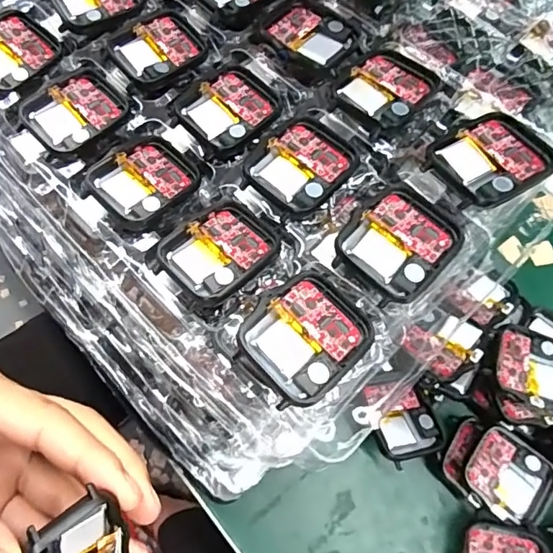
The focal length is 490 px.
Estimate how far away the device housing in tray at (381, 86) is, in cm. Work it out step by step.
Endpoints: (409, 61), (359, 123)
True size ≈ 3.7 cm
Apparent size = √((409 - 359)² + (123 - 61)²) = 80 px
Depth = focal length × true size / apparent size = 490 × 3.7 / 80 = 22.7 cm
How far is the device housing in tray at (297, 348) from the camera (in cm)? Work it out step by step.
Endpoints: (345, 299), (263, 384)
True size ≈ 4.3 cm
Apparent size = √((345 - 263)² + (384 - 299)²) = 118 px
Depth = focal length × true size / apparent size = 490 × 4.3 / 118 = 17.9 cm
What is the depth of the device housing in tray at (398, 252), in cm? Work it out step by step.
Endpoints: (353, 212), (435, 279)
True size ≈ 4.2 cm
Apparent size = √((435 - 353)² + (279 - 212)²) = 106 px
Depth = focal length × true size / apparent size = 490 × 4.2 / 106 = 19.4 cm
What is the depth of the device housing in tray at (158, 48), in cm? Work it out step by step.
Endpoints: (126, 75), (190, 26)
True size ≈ 4.0 cm
Apparent size = √((190 - 126)² + (75 - 26)²) = 81 px
Depth = focal length × true size / apparent size = 490 × 4.0 / 81 = 24.2 cm
